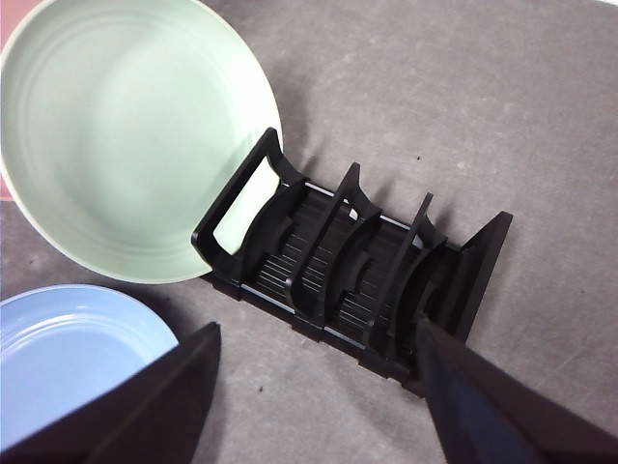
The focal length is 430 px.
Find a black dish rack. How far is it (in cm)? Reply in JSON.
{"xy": [351, 275], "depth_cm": 33.2}
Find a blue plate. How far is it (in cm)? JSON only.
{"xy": [73, 340], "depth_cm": 32.3}
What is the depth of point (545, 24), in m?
0.47
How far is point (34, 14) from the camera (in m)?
0.23
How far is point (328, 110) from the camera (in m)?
0.42
